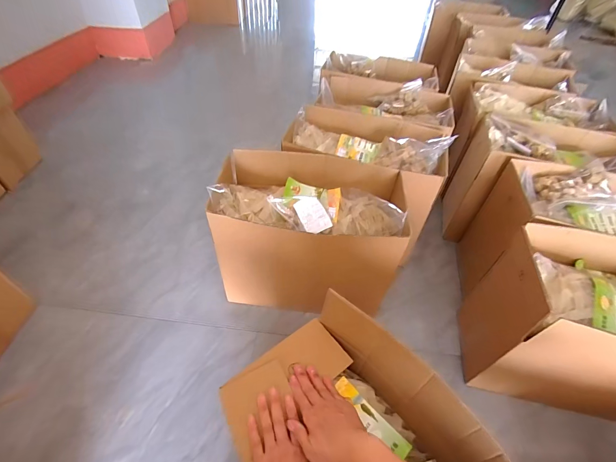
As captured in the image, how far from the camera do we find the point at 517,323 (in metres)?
0.60

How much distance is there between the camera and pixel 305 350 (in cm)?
55.7

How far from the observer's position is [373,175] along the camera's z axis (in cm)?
77.1

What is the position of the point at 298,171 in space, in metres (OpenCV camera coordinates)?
(-0.023, -0.148, 0.797)

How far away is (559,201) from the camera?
0.77 metres

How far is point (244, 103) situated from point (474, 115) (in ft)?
4.75

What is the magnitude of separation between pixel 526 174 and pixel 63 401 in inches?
45.18

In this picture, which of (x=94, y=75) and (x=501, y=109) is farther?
(x=94, y=75)

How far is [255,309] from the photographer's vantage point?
888 millimetres

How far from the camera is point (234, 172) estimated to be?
816 mm

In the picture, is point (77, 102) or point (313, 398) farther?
point (77, 102)

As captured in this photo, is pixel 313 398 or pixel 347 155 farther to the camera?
pixel 347 155

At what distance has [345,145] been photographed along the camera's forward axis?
0.87m

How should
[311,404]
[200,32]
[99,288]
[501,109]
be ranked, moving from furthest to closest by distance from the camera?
1. [200,32]
2. [501,109]
3. [99,288]
4. [311,404]

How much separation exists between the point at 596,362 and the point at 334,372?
0.48 meters

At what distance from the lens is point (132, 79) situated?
177.2 centimetres

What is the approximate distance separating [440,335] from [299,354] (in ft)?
2.10

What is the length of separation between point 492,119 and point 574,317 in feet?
1.86

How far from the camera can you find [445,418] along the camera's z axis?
0.45 meters

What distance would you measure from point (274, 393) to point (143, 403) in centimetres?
39.6

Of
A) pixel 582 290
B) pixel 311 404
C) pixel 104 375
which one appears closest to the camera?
pixel 311 404

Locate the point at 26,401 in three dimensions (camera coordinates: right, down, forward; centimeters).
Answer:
(-60.9, 36.9, 69.1)

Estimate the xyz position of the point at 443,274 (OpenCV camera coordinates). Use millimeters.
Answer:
(440, 141, 1039)
